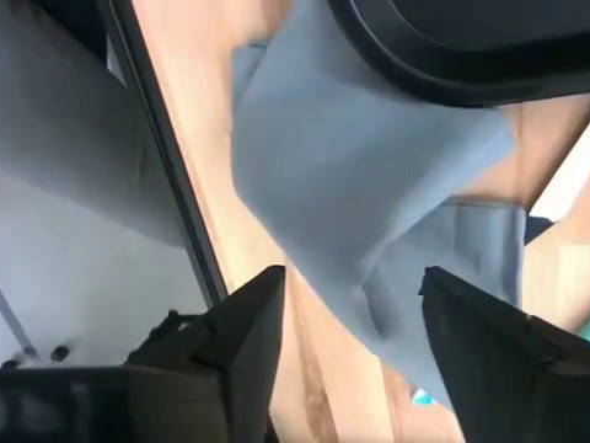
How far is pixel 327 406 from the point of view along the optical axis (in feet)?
0.990

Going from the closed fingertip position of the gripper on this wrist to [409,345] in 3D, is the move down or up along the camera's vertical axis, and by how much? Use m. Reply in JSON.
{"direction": "down", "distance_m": 0.050}

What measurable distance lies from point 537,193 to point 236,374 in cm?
18.5

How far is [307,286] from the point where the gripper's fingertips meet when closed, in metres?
0.151

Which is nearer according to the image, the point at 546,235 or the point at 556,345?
the point at 556,345

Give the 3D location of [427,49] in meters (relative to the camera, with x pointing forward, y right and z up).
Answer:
(0.171, 0.058, 0.075)

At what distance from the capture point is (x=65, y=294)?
1467mm

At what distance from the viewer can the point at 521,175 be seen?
19.0 centimetres

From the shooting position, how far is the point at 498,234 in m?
0.201

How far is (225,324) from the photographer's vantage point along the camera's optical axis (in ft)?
0.245

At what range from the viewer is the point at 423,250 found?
214mm

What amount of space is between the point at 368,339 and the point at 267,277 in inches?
5.17

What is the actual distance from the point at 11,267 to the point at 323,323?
1.588 meters

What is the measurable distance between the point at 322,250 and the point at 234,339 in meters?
0.133

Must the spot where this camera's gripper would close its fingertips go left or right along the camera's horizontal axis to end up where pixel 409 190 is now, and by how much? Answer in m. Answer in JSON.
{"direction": "right", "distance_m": 0.036}

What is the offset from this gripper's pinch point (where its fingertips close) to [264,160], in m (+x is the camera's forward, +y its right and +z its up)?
(0.111, -0.034, 0.051)

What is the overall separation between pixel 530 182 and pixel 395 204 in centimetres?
7.1

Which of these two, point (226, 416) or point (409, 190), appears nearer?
point (226, 416)

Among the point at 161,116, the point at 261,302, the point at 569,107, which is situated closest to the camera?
the point at 261,302

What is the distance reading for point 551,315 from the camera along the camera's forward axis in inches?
8.56

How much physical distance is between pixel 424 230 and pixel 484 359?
0.148 metres

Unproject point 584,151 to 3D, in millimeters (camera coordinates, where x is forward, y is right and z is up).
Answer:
(176, 134, 32)

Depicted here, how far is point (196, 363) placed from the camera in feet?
0.202

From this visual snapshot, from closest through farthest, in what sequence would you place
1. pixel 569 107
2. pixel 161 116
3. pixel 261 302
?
pixel 261 302
pixel 569 107
pixel 161 116

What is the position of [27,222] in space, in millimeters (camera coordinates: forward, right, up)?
(1354, -865, -2)

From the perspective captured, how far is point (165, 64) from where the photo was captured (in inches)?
8.66
